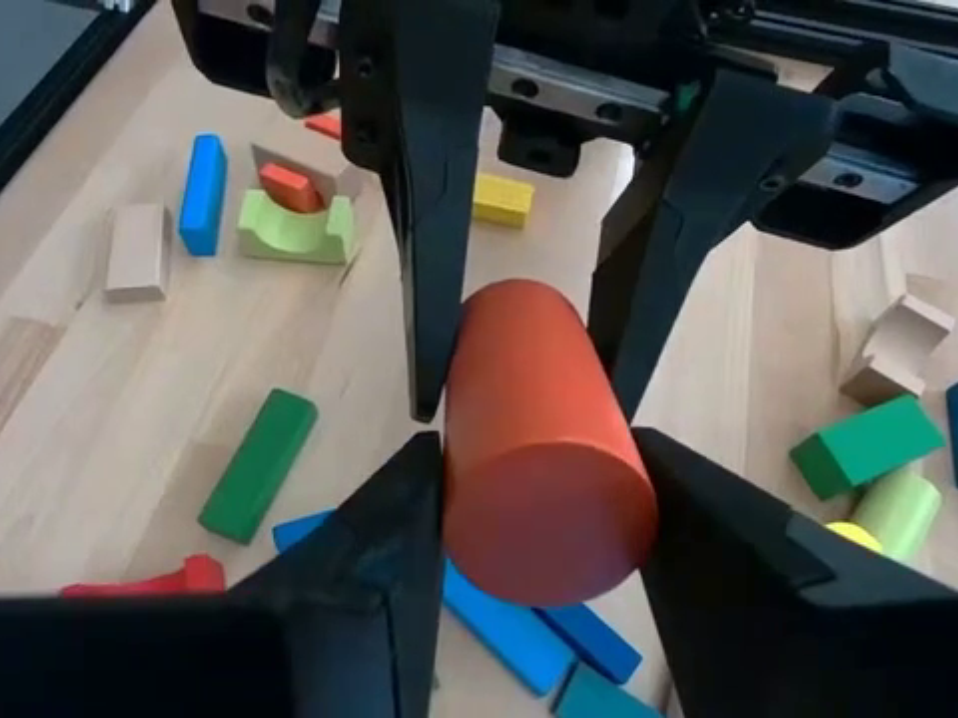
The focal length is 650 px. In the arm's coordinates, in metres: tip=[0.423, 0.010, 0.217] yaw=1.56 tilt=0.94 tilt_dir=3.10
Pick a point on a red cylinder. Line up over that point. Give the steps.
Red cylinder: pixel (549, 501)
Where the gripper would land: (526, 464)
Offset right in the picture ≈ 0.000 m
Offset up in the picture ≈ -0.013 m
Picture right, in the arm's axes = (cos(yaw), sin(yaw)) = (cos(1.56), sin(1.56)) = (0.011, 1.000)
Picture up, in the arm's axes = (-sin(yaw), cos(yaw)) = (-1.000, 0.011)
Move = offset right · picture right + offset up · picture up = 0.000 · (0.011, 1.000) + (-0.013) · (-1.000, 0.011) = (0.013, 0.000) m
Target = tip + move = (0.423, 0.010) + (0.013, 0.000) = (0.436, 0.010) m
Distance to move = √(0.013² + 0.000²) = 0.013 m
Lined up already (within 0.02 m)? 0.013 < 0.02, so yes
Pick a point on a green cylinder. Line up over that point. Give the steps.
Green cylinder: pixel (899, 505)
Where the gripper would land: (526, 464)
Offset right in the picture ≈ 0.204 m
Offset up in the picture ≈ 0.063 m, ignoring height (the point only appears below the landing spot because of the viewpoint)
Picture right, in the arm's axes = (cos(yaw), sin(yaw)) = (cos(1.56), sin(1.56)) = (0.011, 1.000)
Picture up, in the arm's axes = (-sin(yaw), cos(yaw)) = (-1.000, 0.011)
Move = offset right · picture right + offset up · picture up = 0.204 · (0.011, 1.000) + 0.063 · (-1.000, 0.011) = (-0.061, 0.205) m
Target = tip + move = (0.423, 0.010) + (-0.061, 0.205) = (0.362, 0.215) m
Distance to move = √((-0.061)² + 0.205²) = 0.214 m
Lined up already (within 0.02 m)? 0.214 ≥ 0.02, so no
